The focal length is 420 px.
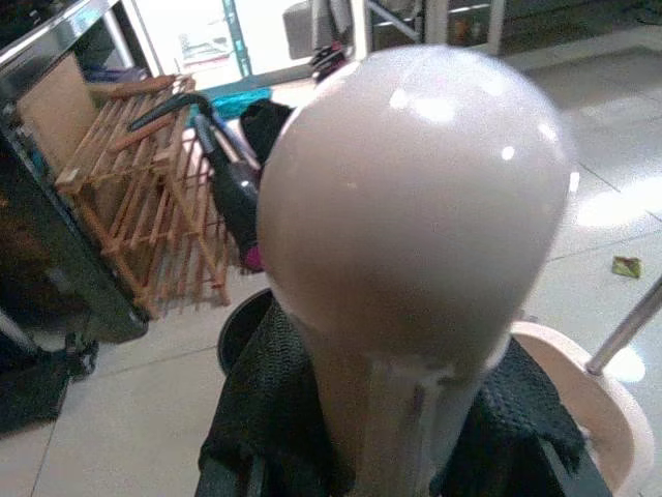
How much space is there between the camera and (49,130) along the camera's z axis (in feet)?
2.92

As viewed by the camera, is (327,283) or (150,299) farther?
(150,299)

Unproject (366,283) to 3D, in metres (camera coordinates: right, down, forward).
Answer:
(0.004, 0.004, 0.052)

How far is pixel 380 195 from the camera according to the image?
5.0cm

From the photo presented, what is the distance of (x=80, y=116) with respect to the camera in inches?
41.81

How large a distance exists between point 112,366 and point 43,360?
0.474 feet

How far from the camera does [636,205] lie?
117.7cm

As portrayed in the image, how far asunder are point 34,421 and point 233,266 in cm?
56.6

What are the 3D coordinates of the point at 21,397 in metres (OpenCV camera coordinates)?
(-0.689, 0.323, 0.922)

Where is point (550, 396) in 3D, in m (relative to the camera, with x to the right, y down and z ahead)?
(0.033, 0.023, 0.066)

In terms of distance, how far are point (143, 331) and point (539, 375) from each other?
114.0 centimetres

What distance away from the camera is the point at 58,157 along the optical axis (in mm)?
891

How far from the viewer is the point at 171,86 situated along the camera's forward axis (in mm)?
1153

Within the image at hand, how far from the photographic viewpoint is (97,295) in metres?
0.97

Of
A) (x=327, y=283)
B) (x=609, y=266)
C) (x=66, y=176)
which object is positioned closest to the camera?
(x=327, y=283)

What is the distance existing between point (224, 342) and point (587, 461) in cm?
72.2

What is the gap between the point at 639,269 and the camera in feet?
3.31

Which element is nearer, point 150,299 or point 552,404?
point 552,404

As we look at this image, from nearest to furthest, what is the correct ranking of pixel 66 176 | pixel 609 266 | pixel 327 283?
pixel 327 283, pixel 66 176, pixel 609 266

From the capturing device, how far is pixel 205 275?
46.45 inches

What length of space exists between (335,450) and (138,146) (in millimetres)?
989

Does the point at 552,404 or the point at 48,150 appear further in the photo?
the point at 48,150
